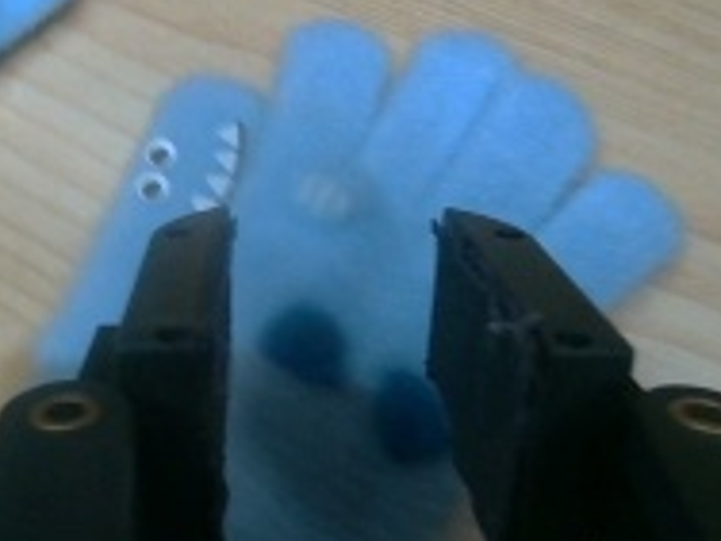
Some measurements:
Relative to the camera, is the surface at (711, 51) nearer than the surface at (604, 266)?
Nope.
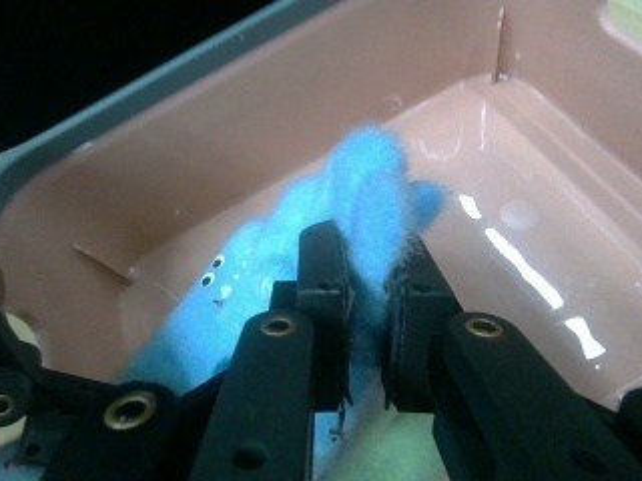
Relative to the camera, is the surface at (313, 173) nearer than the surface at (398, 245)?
Nope.
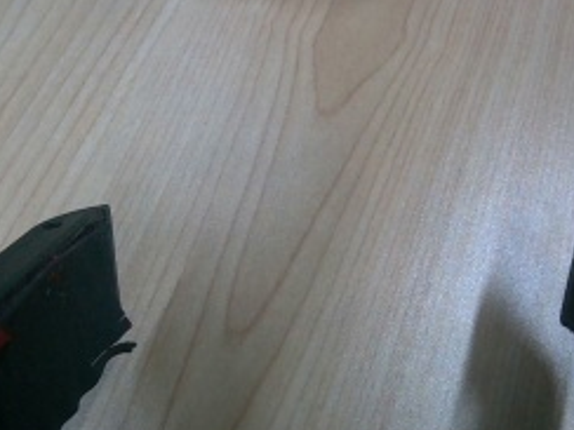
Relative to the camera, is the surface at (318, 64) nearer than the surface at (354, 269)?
Nope.
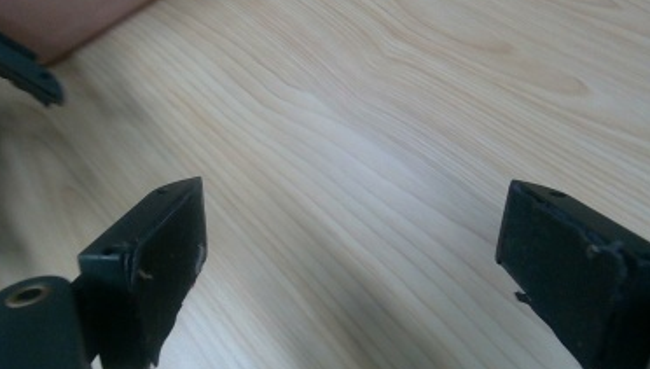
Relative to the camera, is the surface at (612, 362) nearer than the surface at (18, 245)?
Yep.
